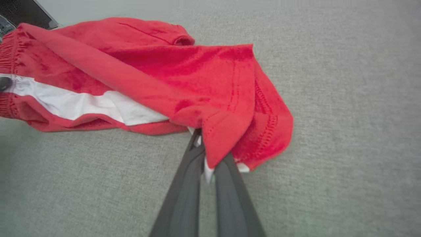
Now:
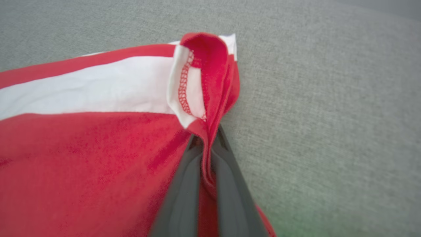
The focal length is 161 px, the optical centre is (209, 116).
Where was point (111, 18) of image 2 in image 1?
[165, 14]
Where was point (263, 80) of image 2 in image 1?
[246, 10]
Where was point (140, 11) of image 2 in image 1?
[179, 9]
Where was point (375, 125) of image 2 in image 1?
[300, 9]
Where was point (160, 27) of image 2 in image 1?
[192, 10]
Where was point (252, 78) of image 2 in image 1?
[240, 10]
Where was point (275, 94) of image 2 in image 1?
[252, 12]
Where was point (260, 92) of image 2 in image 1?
[245, 13]
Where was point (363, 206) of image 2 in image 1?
[301, 27]
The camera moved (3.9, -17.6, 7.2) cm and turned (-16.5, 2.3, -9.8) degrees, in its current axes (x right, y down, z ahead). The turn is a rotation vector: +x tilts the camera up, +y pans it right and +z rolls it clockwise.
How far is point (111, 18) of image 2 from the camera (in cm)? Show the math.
Same point in image 1: (165, 14)
Lens distortion: small
Corrected for the turn = (165, 14) rotated by (16.5, -2.3, 9.8) degrees = (172, -80)
Disparity in y = -80 - 18 = -98 px
Pixels from centre = -80 - 116 = -196 px
Depth = (focal length * move down - pixels from centre * move ahead) / disparity = (161 * (-17.6) - (-196) * 7.2) / (-98) = (-2833.6 - (-1411.2)) / (-98) = -1422.4 / (-98) = 14.5 cm
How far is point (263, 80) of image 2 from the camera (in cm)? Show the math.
Same point in image 1: (246, 10)
Lens distortion: small
Corrected for the turn = (246, 10) rotated by (16.5, -2.3, 9.8) degrees = (275, -62)
Disparity in y = -62 - 80 = -142 px
Pixels from centre = -62 - 116 = -178 px
Depth = (focal length * move down - pixels from centre * move ahead) / disparity = (161 * (-17.6) - (-178) * 7.2) / (-142) = (-2833.6 - (-1281.6)) / (-142) = -1552 / (-142) = 10.9 cm
